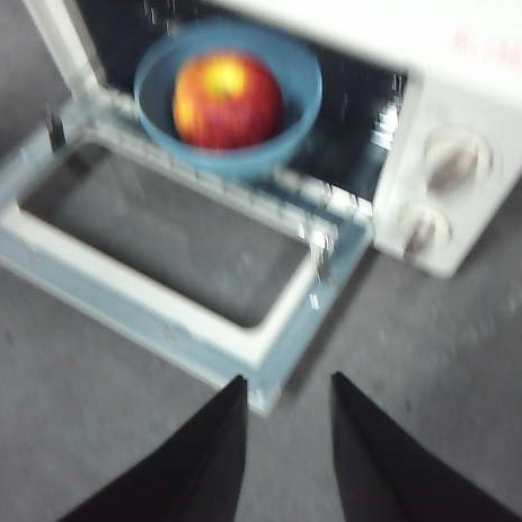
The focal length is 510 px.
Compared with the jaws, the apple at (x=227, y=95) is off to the left.
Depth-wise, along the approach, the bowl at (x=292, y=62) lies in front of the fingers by 23.8 cm.
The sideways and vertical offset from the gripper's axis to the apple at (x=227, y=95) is 3.9 cm left and 5.8 cm up.
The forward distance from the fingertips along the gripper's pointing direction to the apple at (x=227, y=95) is 24.2 cm.
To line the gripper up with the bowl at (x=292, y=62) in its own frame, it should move 0.3 cm right and 7.7 cm up.
